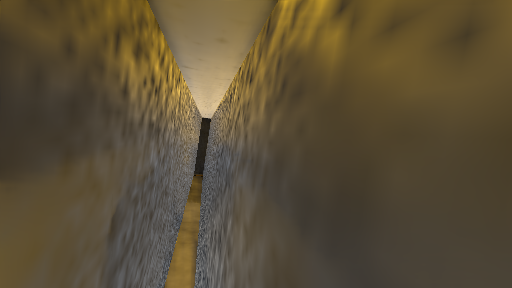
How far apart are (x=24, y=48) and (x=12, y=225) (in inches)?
5.45

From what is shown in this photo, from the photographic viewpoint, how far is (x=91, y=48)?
0.254m

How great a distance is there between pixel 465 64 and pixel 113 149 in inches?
16.22

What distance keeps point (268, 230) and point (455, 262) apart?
19.1cm

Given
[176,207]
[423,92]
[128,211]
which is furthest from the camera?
[176,207]

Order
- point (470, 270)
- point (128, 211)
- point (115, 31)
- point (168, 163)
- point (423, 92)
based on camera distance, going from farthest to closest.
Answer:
point (168, 163)
point (128, 211)
point (115, 31)
point (423, 92)
point (470, 270)

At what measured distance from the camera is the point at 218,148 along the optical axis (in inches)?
49.03

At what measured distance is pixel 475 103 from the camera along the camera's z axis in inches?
2.80

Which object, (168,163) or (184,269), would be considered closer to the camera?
(168,163)

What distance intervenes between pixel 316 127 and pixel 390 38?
0.248 feet

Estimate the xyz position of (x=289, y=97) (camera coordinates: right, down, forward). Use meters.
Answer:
(0.036, -0.050, 0.239)

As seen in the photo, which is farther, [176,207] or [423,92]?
[176,207]

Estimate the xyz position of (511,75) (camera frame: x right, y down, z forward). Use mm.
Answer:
(73, -19, 63)

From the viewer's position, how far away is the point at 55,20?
193 millimetres

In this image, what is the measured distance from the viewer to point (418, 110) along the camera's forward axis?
9.0cm

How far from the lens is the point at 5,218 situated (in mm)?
170

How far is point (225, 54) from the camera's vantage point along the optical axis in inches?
25.39

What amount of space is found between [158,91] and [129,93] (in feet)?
0.730

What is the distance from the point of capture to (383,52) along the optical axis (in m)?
0.113

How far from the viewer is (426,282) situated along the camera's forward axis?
0.256 feet

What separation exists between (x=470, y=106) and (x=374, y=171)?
0.150ft

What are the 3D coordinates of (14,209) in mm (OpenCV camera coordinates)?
(-192, 52, 178)

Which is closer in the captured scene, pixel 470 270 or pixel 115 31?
pixel 470 270
